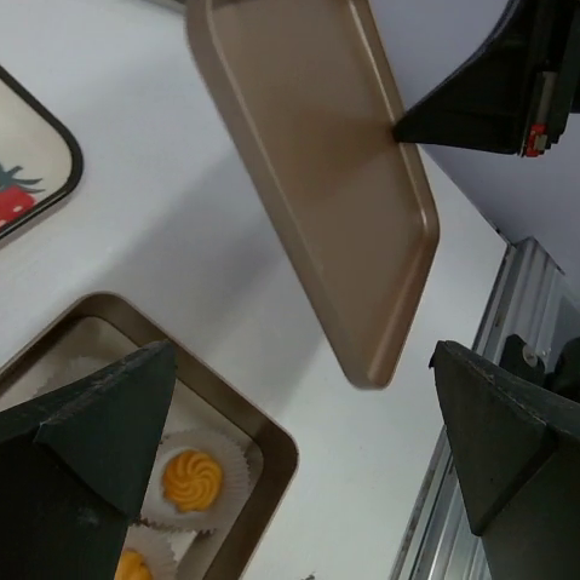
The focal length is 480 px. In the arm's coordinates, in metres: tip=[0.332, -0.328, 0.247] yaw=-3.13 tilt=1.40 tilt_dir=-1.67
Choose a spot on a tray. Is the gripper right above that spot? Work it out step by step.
Tray: at (296, 72)
Spot straight below the gripper: (133, 451)
Offset right in the picture ≈ -0.001 m
Offset up in the picture ≈ 0.138 m
Picture right, in the arm's axes = (cos(yaw), sin(yaw)) = (cos(-3.13), sin(-3.13)) = (-1.000, -0.012)
Picture up, in the arm's axes = (-sin(yaw), cos(yaw)) = (0.012, -1.000)
Move = offset right × picture right + offset up × picture up = -0.001 × (-1.000, -0.012) + 0.138 × (0.012, -1.000) = (0.003, -0.138) m
New position = tip + move = (0.332, -0.328) + (0.003, -0.138) = (0.335, -0.466) m
Distance to move = √(0.003² + (-0.138)²) = 0.138 m
Lined up (within 0.02 m)? 0.138 ≥ 0.02, so no
